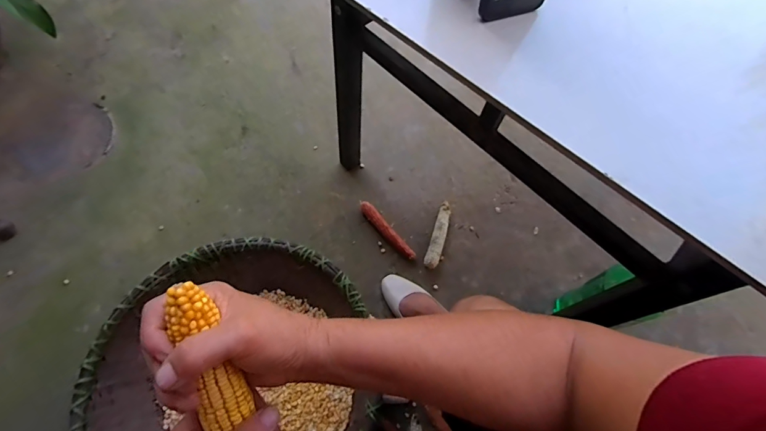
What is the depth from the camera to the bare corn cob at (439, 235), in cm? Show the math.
Edges: (449, 202), (428, 269)
Physical span across the line of sight ≈ 16.8 cm
Span in pixels = √((449 − 428)² + (269 − 202)²) = 70 px
Focal length ≈ 380 px
Depth = focal length × physical span ÷ span in pixels = 380 × 16.8 ÷ 70 = 91.2 cm
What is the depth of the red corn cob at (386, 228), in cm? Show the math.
Edges: (360, 201), (412, 260)
Physical span across the line of sight ≈ 19.0 cm
Span in pixels = √((412 − 360)² + (260 − 201)²) = 79 px
Depth = focal length × physical span ÷ span in pixels = 380 × 19.0 ÷ 79 = 91.4 cm
